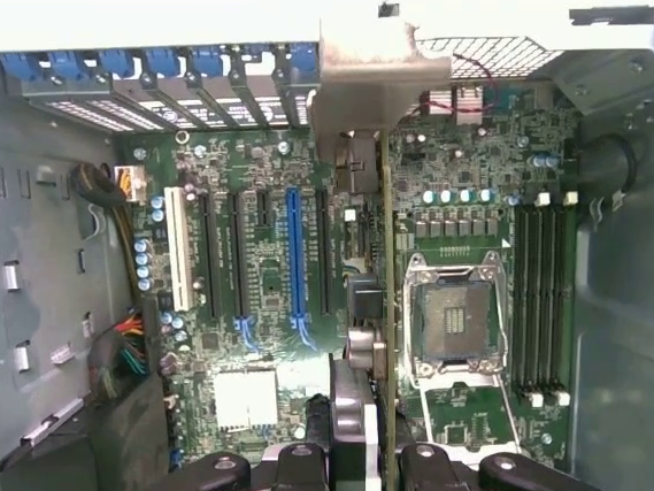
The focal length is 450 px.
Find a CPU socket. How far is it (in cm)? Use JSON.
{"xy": [454, 305], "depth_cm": 33.4}
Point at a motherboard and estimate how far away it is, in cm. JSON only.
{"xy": [253, 244], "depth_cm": 32.5}
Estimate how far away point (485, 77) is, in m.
0.278
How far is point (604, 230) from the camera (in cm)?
30.3
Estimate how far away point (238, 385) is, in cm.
33.4
